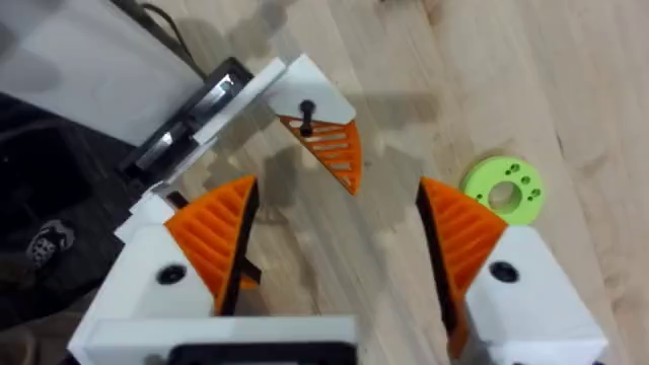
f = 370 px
When the black screw seen at (305,110) and the spot at (84,238) are compared by camera distance, the farther is the spot at (84,238).
Ranking the spot at (361,283) and the spot at (346,351) by depth, the farther comes out as the spot at (361,283).
From the lens, the spot at (113,111) is about 189 mm away.
From where the picture was taken, the spot at (441,24) is about 394 mm away.
The range from the camera to the spot at (494,48) is 399 mm.
The picture puts the spot at (84,210) at a depth of 1322 mm.
